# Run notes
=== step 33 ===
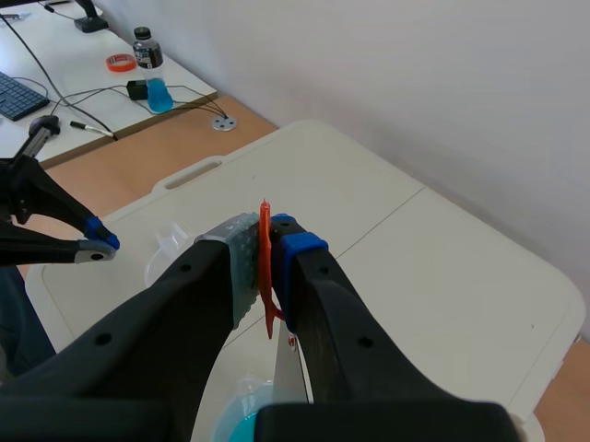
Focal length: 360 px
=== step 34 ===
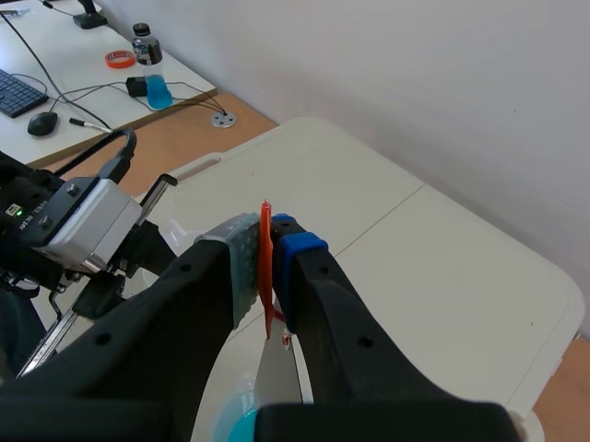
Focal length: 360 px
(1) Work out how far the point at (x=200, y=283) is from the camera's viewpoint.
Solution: By my estimate, the point at (x=200, y=283) is 0.087 metres from the camera.
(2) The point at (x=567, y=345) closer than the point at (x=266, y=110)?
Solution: Yes.
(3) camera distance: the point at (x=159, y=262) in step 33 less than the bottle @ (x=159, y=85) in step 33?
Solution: Yes.
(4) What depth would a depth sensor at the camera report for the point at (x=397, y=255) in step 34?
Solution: The camera is separated from the point at (x=397, y=255) in step 34 by 0.500 metres.
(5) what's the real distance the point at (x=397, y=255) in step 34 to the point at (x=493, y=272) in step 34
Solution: From the point at (x=397, y=255) in step 34 to the point at (x=493, y=272) in step 34 it is 0.131 metres.
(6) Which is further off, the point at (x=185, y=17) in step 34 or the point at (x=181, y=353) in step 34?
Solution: When the point at (x=185, y=17) in step 34 and the point at (x=181, y=353) in step 34 are compared by camera distance, the farther is the point at (x=185, y=17) in step 34.
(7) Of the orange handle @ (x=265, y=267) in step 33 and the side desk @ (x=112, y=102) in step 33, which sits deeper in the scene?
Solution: Of the orange handle @ (x=265, y=267) in step 33 and the side desk @ (x=112, y=102) in step 33, the one sitting further away is the side desk.
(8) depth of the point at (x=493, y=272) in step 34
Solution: The distance from the camera to the point at (x=493, y=272) in step 34 is 0.487 metres.
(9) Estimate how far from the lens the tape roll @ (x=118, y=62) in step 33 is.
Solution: The distance from the camera to the tape roll @ (x=118, y=62) in step 33 is 1.222 metres.
